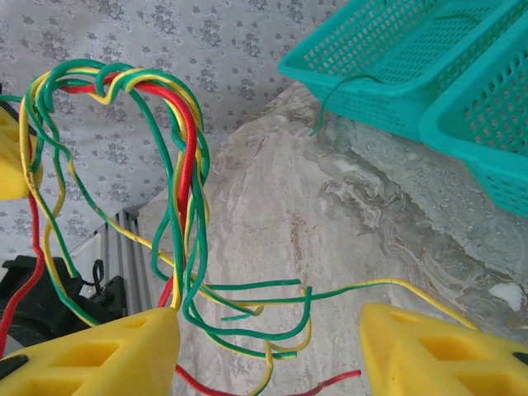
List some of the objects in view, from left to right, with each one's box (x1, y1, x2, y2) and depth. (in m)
- teal plastic basket: [278, 0, 528, 140], 0.500 m
- teal plastic basket: [420, 13, 528, 217], 0.263 m
- green wire: [434, 12, 482, 25], 0.478 m

